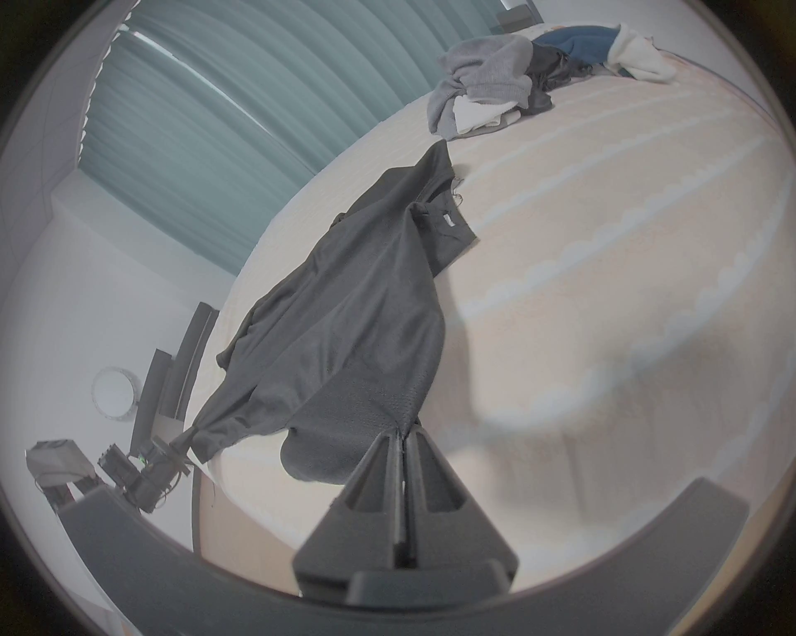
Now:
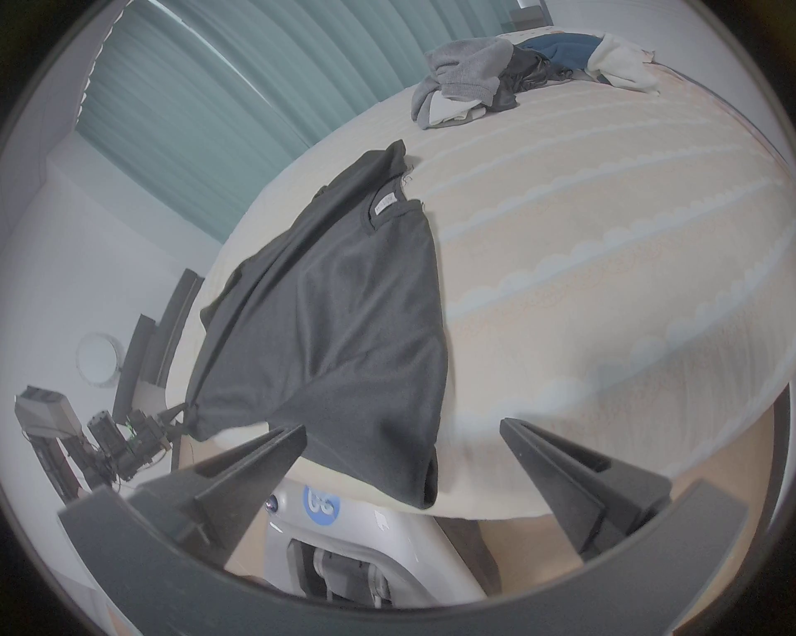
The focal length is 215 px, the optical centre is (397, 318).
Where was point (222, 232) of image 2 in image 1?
[234, 264]
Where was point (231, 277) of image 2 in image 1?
[244, 321]
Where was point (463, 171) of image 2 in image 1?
[527, 187]
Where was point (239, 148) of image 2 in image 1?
[244, 179]
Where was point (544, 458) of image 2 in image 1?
on the gripper
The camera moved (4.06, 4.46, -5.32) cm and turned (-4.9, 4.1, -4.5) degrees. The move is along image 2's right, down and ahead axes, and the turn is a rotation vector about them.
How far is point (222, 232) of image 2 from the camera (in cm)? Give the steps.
In image 1: (234, 264)
Lens distortion: too large to triangulate
Estimated depth ≈ 184.7 cm
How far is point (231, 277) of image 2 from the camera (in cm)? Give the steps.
In image 1: (244, 321)
Lens distortion: too large to triangulate
Estimated depth ≈ 43.7 cm
